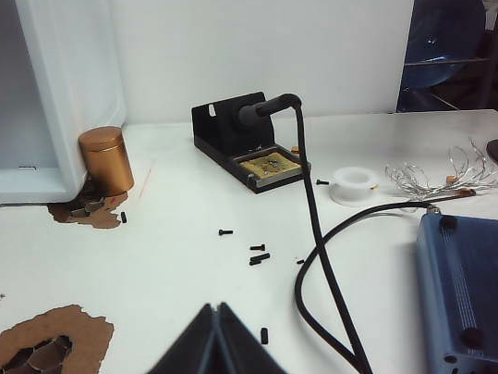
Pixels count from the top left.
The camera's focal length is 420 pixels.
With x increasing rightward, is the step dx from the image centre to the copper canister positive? No
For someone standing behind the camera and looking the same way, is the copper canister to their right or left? Left
